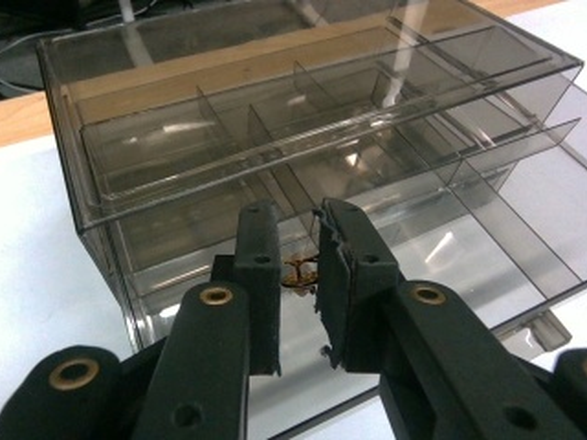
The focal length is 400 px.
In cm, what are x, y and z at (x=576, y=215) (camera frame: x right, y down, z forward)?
(19.1, -0.3, 28.4)

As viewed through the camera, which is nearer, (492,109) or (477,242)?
(492,109)

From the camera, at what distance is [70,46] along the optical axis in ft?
0.630

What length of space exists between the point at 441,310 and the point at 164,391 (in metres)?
0.047

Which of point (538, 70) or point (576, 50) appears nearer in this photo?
point (538, 70)

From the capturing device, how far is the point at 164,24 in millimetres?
211

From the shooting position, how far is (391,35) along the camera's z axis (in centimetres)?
25.8

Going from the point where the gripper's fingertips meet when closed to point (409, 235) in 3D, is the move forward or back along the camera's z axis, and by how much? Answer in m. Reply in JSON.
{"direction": "forward", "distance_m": 0.140}

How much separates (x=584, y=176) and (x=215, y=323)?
0.213 meters

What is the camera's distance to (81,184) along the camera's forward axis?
5.14 inches

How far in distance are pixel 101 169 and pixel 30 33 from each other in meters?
1.892

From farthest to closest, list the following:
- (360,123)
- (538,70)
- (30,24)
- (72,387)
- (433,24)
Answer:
(30,24) → (433,24) → (538,70) → (360,123) → (72,387)

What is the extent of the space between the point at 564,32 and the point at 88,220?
1.740ft

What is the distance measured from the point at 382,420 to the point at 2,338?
0.200m

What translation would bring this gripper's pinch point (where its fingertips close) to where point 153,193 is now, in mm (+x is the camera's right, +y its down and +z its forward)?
(-47, -17, 17)

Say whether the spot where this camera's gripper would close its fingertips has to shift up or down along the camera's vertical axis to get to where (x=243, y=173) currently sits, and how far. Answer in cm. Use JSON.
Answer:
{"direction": "up", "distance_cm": 2.4}

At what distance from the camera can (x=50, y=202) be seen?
0.256 m

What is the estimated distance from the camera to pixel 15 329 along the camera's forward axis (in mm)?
203

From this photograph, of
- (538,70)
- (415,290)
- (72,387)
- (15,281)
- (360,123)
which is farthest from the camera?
(15,281)

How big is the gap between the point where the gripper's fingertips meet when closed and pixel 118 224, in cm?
6.0

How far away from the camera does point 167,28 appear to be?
0.211 metres

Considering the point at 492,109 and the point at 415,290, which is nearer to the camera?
the point at 415,290

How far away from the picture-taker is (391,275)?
79mm

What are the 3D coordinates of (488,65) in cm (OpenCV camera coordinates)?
(10.0, -8.0, 21.3)

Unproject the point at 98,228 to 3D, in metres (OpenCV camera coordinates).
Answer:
(-0.062, 0.003, 0.122)

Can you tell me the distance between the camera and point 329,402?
19.6cm

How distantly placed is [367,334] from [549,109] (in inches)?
7.52
